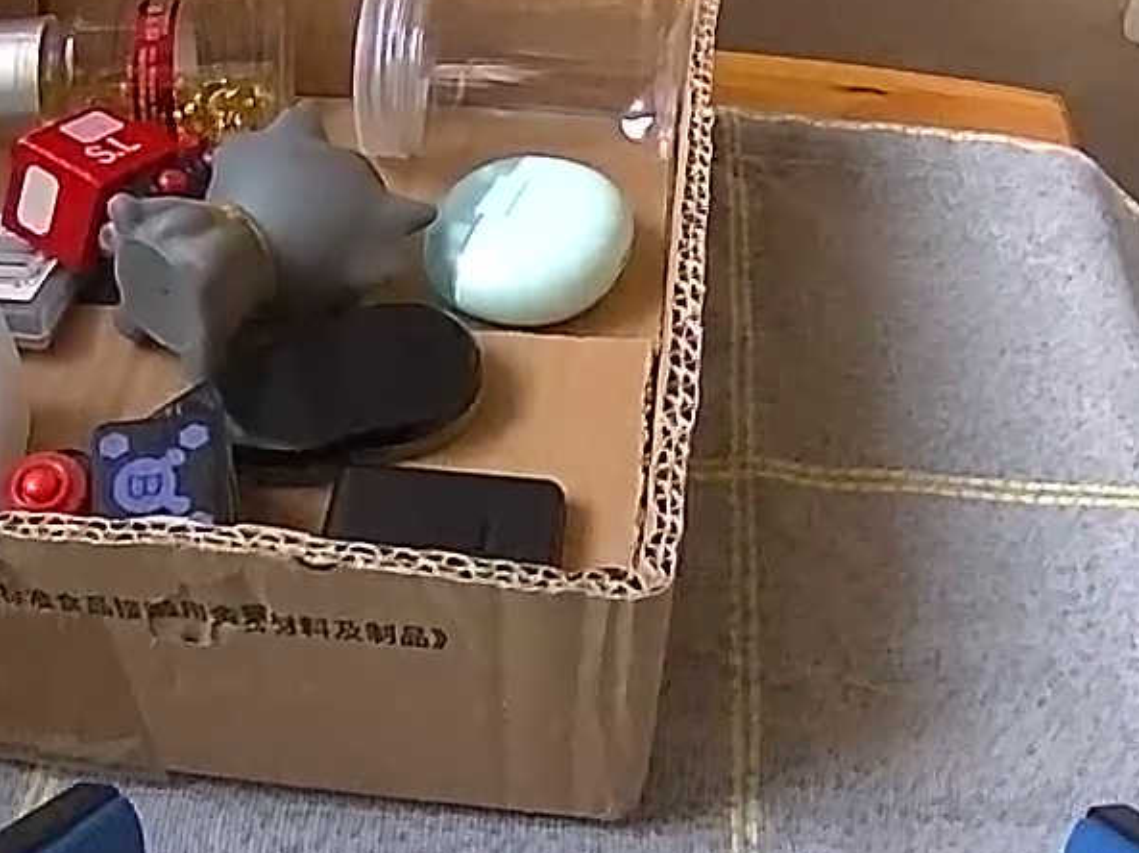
Operator: If an object sitting exactly at the photo's centre swapped places with the grey toy animal, which way would the grey toy animal move, right or left?
Robot: Right
Operator: Measuring x from the photo's centre, increasing to the right, is the red toy car's horizontal error positive or negative?
Robot: Negative
